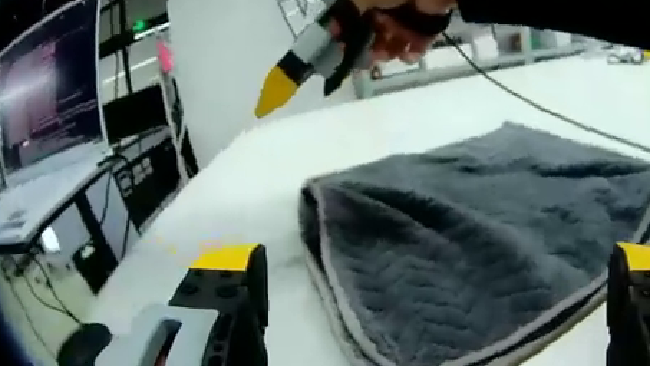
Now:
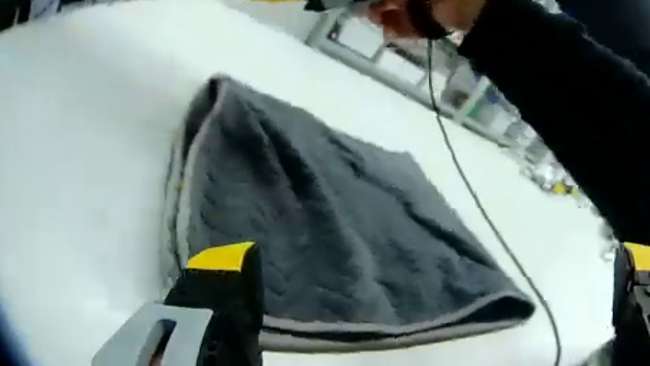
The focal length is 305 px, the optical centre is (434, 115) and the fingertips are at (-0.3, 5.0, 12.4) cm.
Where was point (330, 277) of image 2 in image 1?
[509, 282]
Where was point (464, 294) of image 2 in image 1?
[633, 211]
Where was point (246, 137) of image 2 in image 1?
[362, 214]
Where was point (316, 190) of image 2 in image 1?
[452, 214]
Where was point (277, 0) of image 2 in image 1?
[285, 101]
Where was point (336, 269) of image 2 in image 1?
[510, 271]
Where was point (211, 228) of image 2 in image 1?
[380, 310]
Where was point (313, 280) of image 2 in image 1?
[494, 295]
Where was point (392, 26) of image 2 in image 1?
[402, 49]
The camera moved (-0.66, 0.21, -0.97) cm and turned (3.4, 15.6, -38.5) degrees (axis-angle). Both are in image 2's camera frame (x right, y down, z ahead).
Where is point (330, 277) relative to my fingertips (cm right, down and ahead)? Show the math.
Match in image 1: (509, 282)
Lens distortion: too large to triangulate
Depth ≈ 16.8 cm
Right of the camera ≈ -6.6 cm
Down from the camera ≈ 10.4 cm
Offset = (right, down, depth) - fingertips = (-6.6, 10.4, 16.8) - (-0.3, 5.0, 12.4) = (-6.3, 5.4, 4.4) cm
Between the fingers? no
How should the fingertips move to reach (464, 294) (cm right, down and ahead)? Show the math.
Match in image 1: (633, 211)
Lens distortion: too large to triangulate
Depth ≈ 23.2 cm
Right of the camera ≈ 2.6 cm
Down from the camera ≈ 15.7 cm
Offset = (right, down, depth) - fingertips = (2.6, 15.7, 23.2) - (-0.3, 5.0, 12.4) = (2.9, 10.7, 10.8) cm
Between the fingers? no
